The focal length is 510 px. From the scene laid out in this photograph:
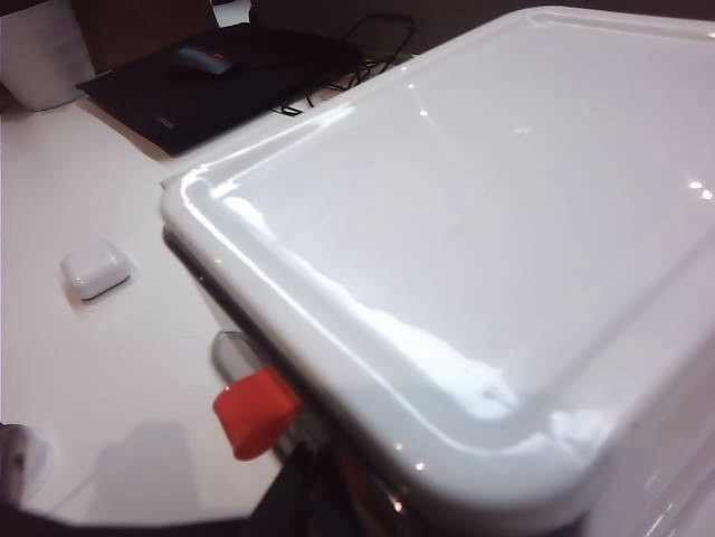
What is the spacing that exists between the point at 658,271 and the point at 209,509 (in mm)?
228

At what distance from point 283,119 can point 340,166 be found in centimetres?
46.3

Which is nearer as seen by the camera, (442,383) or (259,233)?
(442,383)

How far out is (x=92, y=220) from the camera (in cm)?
48.2

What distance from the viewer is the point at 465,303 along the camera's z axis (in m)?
0.10

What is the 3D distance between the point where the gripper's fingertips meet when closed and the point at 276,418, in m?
0.03

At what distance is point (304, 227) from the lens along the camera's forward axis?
12.4cm

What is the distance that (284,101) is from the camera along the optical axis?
0.60 meters

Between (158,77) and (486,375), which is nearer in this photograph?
(486,375)

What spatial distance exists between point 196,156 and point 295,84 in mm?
150

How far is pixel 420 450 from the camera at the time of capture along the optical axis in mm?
75

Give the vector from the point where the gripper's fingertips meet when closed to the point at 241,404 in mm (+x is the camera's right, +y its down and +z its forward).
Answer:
(-20, -5, 25)

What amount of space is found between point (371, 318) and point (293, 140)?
81 mm

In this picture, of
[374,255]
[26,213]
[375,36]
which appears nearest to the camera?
[374,255]

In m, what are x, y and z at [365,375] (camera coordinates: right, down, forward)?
(0.000, 0.018, 0.086)

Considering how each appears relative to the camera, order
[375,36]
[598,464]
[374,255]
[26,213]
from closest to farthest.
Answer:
[598,464], [374,255], [26,213], [375,36]

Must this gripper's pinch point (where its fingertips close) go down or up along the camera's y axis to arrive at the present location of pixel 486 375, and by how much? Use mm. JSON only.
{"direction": "up", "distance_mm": 20}

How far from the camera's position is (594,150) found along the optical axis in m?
0.12

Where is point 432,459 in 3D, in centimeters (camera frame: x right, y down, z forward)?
(1.0, 2.8, 7.3)

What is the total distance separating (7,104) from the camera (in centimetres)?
84.4

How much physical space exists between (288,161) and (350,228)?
0.135ft

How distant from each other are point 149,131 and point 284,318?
1.824ft

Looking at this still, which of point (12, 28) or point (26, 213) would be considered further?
point (12, 28)

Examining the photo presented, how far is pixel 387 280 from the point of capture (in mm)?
104

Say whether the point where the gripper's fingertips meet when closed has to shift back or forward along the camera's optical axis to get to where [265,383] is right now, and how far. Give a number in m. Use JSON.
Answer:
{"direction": "forward", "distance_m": 0.027}

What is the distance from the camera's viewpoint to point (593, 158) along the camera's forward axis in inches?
4.84

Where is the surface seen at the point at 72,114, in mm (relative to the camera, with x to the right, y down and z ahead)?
(-420, -219, 734)
